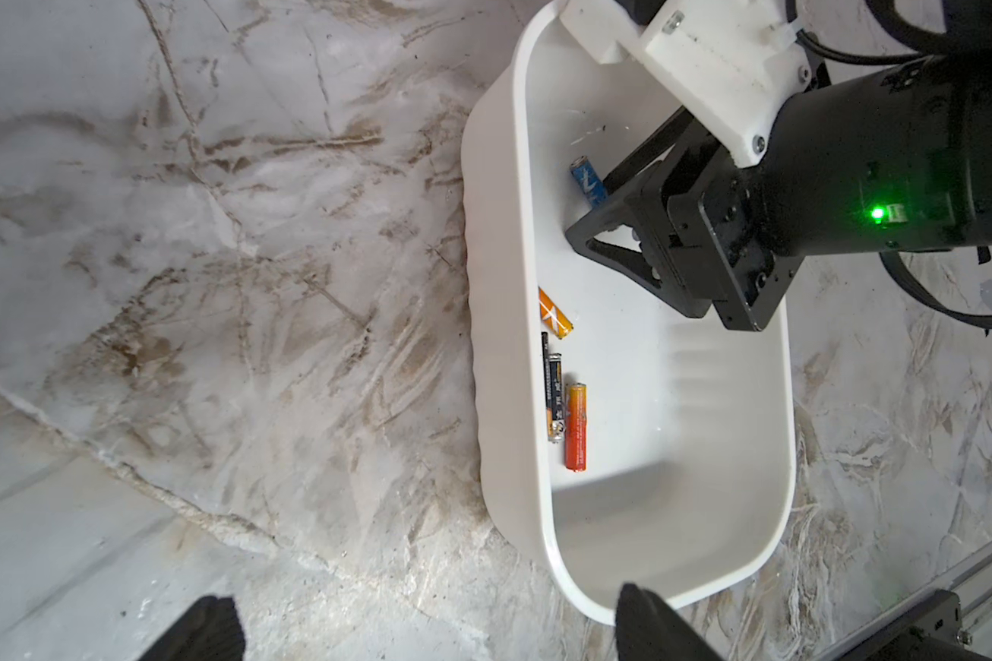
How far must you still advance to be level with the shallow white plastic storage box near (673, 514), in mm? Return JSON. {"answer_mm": 153}
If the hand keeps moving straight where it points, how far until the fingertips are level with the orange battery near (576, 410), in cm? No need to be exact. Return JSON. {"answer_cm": 16}
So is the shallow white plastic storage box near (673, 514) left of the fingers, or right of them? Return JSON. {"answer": "right"}
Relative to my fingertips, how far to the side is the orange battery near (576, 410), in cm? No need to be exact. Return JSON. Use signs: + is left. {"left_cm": -8}
